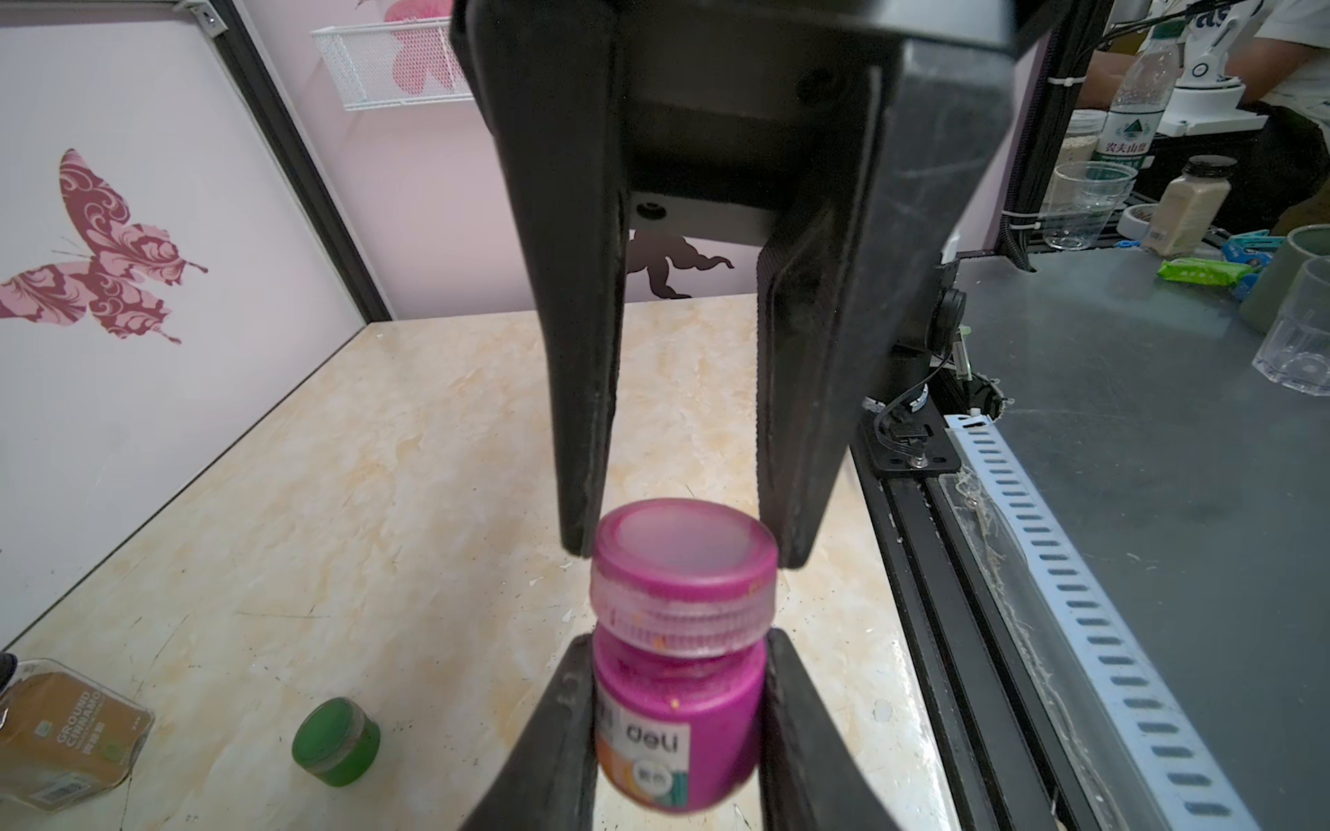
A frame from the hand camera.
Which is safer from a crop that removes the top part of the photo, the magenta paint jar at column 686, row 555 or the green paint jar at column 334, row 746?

the green paint jar

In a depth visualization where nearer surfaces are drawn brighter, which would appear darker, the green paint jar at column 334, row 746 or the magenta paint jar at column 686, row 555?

the green paint jar

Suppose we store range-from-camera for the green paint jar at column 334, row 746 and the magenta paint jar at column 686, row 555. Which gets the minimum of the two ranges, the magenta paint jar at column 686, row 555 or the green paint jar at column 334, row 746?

the magenta paint jar

